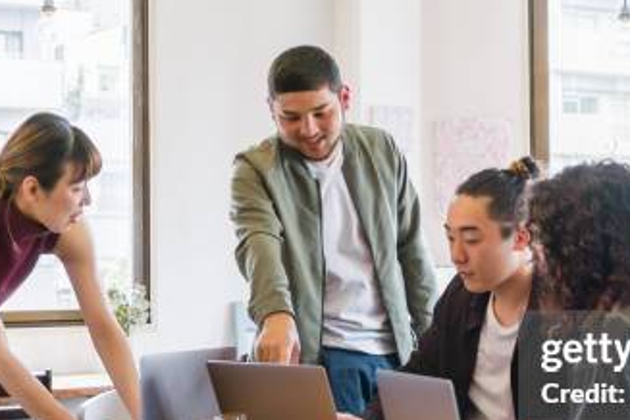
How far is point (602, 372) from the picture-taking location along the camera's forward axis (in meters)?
2.10

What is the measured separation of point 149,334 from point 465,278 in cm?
343

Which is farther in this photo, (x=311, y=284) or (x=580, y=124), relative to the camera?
(x=580, y=124)

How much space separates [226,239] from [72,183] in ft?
11.1

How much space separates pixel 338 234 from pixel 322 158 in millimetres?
183

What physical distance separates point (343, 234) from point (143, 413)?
789mm

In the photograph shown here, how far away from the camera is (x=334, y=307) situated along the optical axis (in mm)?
3060

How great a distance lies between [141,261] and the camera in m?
6.05

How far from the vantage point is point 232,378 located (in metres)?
2.50

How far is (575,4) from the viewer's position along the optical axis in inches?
247

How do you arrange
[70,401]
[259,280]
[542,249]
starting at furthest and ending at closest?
[70,401] > [259,280] > [542,249]

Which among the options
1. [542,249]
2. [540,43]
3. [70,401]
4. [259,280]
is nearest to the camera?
[542,249]

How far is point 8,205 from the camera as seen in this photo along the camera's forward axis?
2.78m

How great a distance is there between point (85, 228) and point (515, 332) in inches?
39.1

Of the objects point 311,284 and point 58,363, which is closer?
point 311,284

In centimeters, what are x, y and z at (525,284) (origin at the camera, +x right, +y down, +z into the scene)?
(44, 16, 271)

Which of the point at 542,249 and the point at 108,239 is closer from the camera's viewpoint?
the point at 542,249

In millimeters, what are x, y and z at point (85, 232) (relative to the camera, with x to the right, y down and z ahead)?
(-508, 50, 2944)

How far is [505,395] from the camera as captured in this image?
2.65 m

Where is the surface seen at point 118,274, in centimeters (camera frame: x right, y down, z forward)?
(-89, 29, 602)

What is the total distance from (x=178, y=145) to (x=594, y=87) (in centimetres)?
201

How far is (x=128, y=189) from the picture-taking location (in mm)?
6104

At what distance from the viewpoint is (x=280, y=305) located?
286 cm
